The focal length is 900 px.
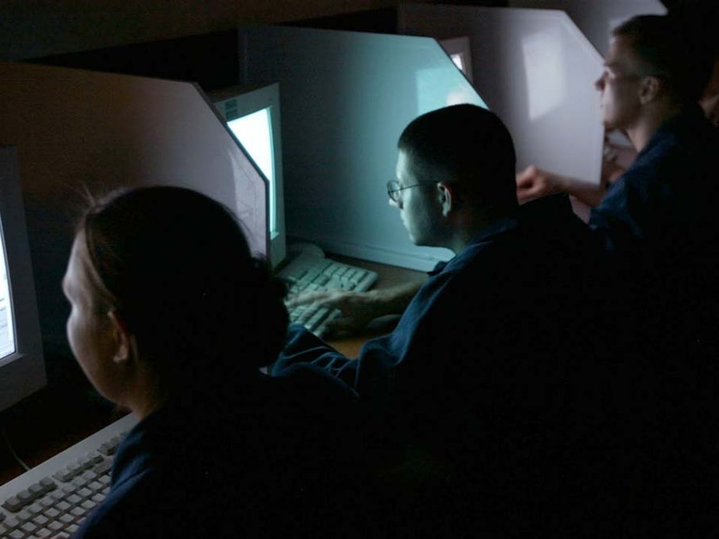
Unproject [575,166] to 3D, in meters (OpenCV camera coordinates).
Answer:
(0.61, -0.29, 2.56)

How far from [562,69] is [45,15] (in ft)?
4.59

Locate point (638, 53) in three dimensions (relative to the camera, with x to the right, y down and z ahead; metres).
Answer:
(0.68, -0.53, 2.21)

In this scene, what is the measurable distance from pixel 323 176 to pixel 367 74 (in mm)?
274

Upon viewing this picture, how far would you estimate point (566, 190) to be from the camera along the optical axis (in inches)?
97.0

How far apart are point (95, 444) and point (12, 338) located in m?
0.20

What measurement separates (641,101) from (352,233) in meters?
0.78

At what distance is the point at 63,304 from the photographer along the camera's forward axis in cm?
155

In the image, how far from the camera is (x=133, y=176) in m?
1.49

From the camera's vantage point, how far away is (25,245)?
129 centimetres

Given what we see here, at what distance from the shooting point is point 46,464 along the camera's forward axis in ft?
4.00

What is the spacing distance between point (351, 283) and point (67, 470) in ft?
2.95

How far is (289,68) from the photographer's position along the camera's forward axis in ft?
6.92

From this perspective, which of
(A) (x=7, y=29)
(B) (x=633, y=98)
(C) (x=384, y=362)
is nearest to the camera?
(C) (x=384, y=362)

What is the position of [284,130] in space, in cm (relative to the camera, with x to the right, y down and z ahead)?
(-18, -34, 217)

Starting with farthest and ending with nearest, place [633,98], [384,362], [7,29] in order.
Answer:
[633,98] > [7,29] > [384,362]

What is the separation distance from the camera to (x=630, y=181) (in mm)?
2067

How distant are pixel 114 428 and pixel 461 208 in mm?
658

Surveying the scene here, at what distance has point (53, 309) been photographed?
5.05ft

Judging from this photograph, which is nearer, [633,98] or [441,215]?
[441,215]

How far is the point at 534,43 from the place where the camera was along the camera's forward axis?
248 cm

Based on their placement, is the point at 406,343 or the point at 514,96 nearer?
the point at 406,343
